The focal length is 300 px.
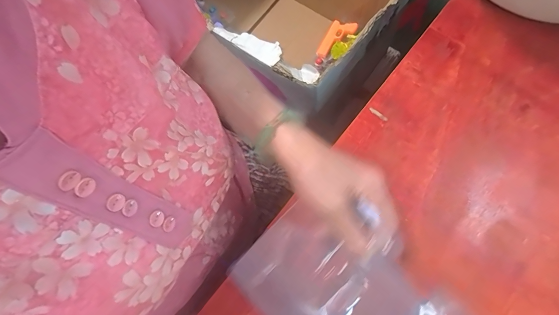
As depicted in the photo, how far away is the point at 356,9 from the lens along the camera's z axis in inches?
28.56

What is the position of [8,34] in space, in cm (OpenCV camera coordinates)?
(-12.9, -5.9, 14.8)

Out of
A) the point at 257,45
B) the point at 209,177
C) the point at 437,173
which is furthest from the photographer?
the point at 257,45

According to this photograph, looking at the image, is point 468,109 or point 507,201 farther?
point 468,109

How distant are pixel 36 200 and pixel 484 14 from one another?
50.3 cm

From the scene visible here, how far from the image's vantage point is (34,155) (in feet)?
0.549

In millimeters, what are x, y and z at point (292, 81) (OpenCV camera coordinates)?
(20, -113, 442)

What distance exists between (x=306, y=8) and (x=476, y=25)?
55.7cm

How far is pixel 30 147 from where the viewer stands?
16.2cm

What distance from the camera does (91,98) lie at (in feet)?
0.625

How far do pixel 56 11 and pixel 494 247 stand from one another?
400 mm

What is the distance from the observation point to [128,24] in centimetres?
21.1

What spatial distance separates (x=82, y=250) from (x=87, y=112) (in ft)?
0.301

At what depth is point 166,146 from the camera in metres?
0.247

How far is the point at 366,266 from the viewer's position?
263 millimetres

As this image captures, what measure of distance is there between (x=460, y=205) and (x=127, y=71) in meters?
0.328

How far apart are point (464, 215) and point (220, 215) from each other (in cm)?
26.6

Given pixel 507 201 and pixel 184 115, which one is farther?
pixel 507 201

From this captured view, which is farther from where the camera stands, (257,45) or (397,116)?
(257,45)

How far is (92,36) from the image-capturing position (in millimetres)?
184

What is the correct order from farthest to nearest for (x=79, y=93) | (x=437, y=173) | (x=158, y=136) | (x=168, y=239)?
(x=437, y=173) > (x=168, y=239) > (x=158, y=136) > (x=79, y=93)

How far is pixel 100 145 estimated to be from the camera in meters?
0.208

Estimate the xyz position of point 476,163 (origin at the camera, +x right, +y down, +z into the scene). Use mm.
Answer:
(218, 7, 327)
